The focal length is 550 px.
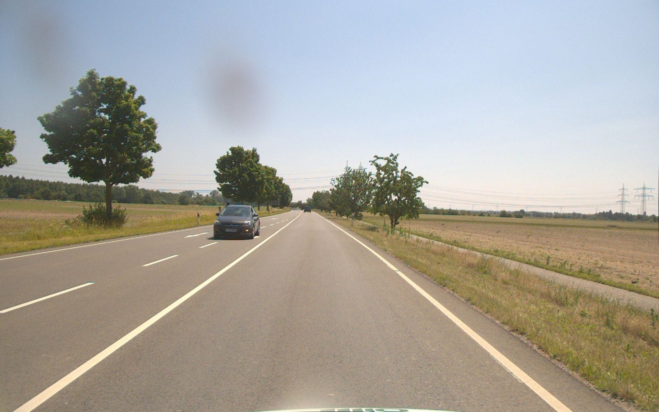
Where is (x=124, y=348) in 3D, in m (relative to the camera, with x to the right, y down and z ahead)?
(-2.23, 1.47, 5.85)

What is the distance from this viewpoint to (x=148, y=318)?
739 cm

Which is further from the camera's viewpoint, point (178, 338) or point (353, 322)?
point (353, 322)

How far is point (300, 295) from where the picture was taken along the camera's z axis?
9651 mm

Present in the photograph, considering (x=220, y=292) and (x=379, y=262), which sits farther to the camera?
(x=379, y=262)

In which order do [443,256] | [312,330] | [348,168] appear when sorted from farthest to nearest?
[348,168], [443,256], [312,330]

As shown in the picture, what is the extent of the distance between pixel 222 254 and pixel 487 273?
8.00m

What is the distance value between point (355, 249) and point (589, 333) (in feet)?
45.0

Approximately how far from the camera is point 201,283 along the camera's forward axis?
10789 millimetres

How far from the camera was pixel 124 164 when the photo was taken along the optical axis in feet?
106

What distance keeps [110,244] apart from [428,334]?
1690cm

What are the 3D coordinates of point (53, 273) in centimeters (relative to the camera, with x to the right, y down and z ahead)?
(-613, 146, 1207)

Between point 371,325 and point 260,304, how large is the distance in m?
2.26

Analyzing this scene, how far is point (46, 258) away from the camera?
1544cm

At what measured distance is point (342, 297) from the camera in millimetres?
9539

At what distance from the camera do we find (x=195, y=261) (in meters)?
14.9

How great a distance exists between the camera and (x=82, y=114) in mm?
30036

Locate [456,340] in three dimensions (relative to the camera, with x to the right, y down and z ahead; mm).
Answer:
(1416, 1533, 6460)

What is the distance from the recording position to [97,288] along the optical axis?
32.8ft

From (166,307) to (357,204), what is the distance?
63.8 meters

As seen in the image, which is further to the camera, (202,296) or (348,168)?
(348,168)

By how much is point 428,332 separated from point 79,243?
1794 centimetres

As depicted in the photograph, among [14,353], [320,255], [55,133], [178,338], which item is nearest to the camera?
[14,353]
